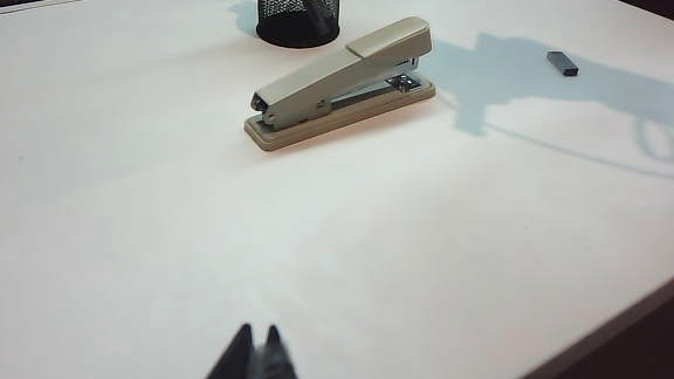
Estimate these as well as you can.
Should the hand be moved left or right to match up with the stapler?
right
Along the gripper's pointing direction, how far is the fingertip plane from the stapler (centimeters)?
28.5 centimetres
